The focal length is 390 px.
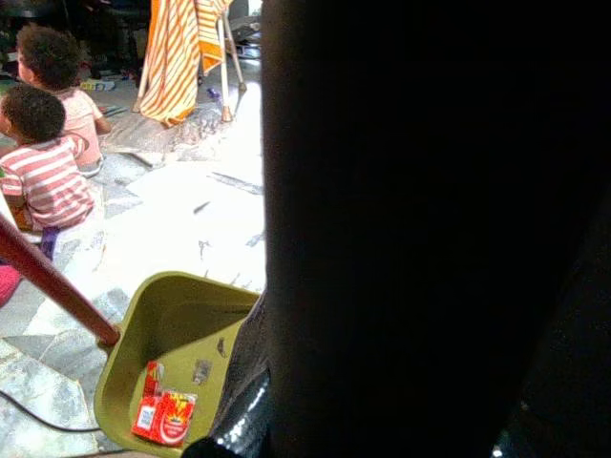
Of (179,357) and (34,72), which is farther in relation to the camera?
(34,72)

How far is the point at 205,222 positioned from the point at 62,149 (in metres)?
0.471

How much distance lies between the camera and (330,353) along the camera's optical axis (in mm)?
65

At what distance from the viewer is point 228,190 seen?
1.461 m

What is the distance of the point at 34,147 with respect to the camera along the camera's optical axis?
1077mm

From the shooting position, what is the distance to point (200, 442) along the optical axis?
63mm

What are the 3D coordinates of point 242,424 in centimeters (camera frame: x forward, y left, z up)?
(6.7, 1.1, -3.5)

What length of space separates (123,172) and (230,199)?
1.504 ft

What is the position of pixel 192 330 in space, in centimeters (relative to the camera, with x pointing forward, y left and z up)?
(58.3, 17.0, -16.0)

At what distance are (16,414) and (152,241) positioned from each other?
0.542 meters

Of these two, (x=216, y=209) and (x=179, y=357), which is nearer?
(x=179, y=357)

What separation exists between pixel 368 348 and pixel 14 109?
1.280 metres

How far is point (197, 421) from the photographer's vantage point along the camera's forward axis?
1.766 ft

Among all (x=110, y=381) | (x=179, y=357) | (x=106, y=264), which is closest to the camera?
(x=110, y=381)

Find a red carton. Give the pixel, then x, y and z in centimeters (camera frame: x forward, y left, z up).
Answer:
(165, 417), at (53.0, 19.2, -26.6)

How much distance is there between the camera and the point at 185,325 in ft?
1.907

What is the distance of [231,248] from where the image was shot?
1200 millimetres

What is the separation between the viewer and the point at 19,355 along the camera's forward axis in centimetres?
86.7
